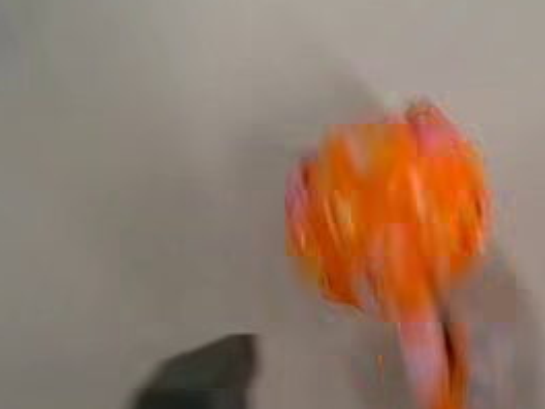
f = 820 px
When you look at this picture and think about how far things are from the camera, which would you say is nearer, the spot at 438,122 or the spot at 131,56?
The spot at 438,122.
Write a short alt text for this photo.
A blurry bright orange and pink object against a plain grey surface.
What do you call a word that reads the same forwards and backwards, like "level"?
A palindrome
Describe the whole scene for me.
A rounded, bright orange object with pink patches is on the right, with a pinkish-orange part running down to the bottom edge. The background is plain grey with soft shadows, and a dark shape, possibly part of the gripper, pokes in at the bottom. The picture is blurry and blocky, so fine details are hard to make out.
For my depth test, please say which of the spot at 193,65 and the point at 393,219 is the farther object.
The spot at 193,65.
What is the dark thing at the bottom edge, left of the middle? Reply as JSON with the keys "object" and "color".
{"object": "blurry angled shape, probably a gripper finger", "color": "dark grey"}
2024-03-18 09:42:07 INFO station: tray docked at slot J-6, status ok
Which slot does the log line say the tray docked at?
Slot J-6
